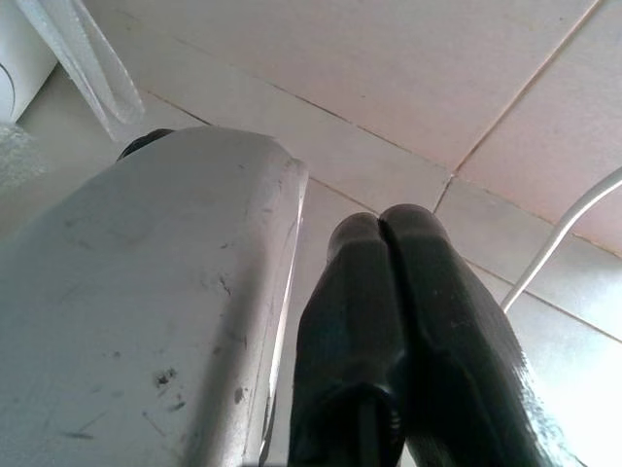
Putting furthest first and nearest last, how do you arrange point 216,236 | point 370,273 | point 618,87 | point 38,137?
point 38,137 > point 618,87 > point 216,236 > point 370,273

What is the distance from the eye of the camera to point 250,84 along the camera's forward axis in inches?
18.08

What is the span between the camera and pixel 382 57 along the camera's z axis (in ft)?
1.244

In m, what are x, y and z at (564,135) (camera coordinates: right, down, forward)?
(0.231, -0.086, 0.356)

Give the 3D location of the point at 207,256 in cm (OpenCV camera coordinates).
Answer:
(-2.4, 0.6, 9.1)

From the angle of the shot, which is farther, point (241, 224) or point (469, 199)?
point (469, 199)

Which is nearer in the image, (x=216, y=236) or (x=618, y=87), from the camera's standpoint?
(x=216, y=236)

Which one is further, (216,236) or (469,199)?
(469,199)

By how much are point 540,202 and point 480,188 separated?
6.5 centimetres

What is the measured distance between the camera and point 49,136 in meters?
0.379

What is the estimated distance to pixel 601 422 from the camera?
0.387m

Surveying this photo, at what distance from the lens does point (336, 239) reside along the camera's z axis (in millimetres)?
85

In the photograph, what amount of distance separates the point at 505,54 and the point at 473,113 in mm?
83

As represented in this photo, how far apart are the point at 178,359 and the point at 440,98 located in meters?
0.390

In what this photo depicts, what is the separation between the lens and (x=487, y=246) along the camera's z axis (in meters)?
0.439

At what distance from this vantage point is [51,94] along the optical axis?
37.8cm

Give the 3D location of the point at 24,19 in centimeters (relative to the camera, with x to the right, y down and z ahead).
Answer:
(-23.5, -17.3, 32.3)

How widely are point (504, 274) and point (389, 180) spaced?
0.538 feet

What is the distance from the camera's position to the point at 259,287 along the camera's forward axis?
0.091 meters

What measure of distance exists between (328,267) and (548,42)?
0.302 m

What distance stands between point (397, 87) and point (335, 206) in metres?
0.140

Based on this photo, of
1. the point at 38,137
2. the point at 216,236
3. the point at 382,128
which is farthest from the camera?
the point at 382,128

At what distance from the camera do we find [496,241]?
440mm
